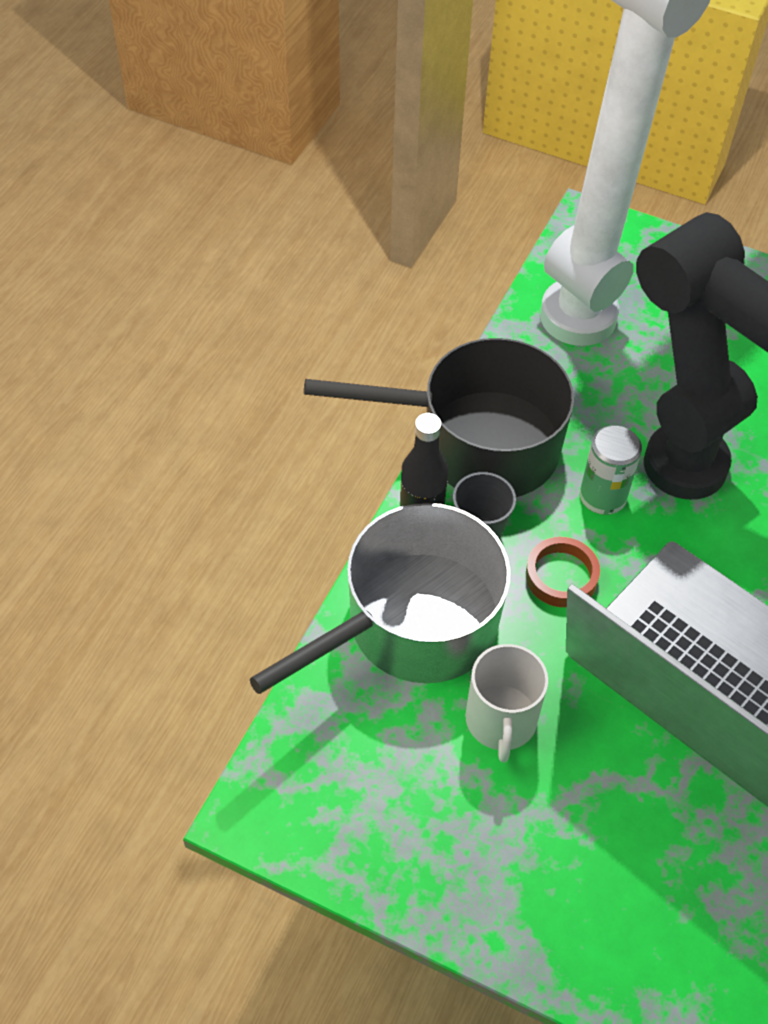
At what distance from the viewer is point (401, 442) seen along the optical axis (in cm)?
270.2

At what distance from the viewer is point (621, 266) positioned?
72.98 inches

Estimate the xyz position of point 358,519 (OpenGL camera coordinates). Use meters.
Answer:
(-0.051, -0.015, -2.589)

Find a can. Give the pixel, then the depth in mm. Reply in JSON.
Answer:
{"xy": [610, 469], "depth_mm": 1690}

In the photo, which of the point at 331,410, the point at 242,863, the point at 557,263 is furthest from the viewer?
the point at 331,410

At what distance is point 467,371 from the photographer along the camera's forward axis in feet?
6.058

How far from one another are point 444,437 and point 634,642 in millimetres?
432

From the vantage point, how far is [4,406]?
107.77 inches

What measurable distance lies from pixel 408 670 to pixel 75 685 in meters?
0.979

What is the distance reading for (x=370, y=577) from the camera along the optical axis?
5.603ft

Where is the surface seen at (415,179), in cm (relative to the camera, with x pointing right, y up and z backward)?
(6.8, 71.7, -277.4)

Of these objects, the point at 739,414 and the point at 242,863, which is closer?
the point at 242,863

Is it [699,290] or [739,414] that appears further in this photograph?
[739,414]

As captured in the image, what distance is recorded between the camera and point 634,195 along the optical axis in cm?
315.1

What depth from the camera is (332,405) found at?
9.041 feet

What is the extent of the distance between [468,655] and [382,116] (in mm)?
2090

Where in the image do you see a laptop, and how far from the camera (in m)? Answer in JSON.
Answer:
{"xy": [700, 640], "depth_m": 1.652}

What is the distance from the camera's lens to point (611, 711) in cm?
160.7

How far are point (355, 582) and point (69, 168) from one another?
1.922 meters
